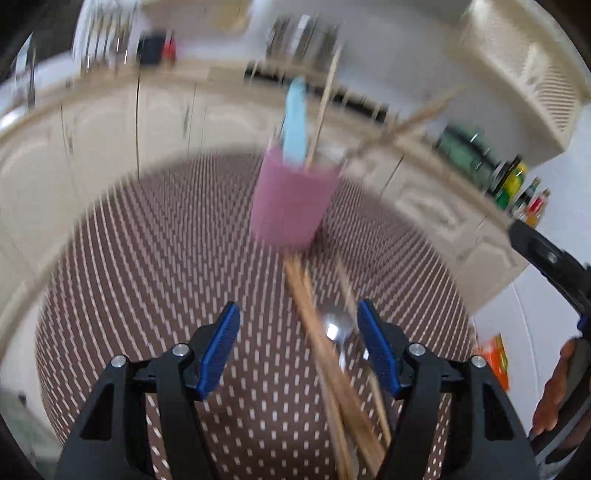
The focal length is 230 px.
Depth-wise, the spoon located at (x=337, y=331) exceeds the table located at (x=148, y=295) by four centimetres.
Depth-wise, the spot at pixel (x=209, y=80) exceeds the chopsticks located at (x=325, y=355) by forty-five centimetres.
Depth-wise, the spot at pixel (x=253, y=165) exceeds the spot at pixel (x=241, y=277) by fifteen centimetres.
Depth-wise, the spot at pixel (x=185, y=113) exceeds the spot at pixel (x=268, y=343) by fifty-six centimetres.
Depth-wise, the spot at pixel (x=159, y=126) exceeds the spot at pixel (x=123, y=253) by sixty-three centimetres.
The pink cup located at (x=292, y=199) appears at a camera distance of twenty-one centimetres.
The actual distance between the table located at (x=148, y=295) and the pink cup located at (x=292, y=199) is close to sixteen centimetres.
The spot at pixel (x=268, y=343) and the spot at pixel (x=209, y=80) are eighty-nine centimetres apart.
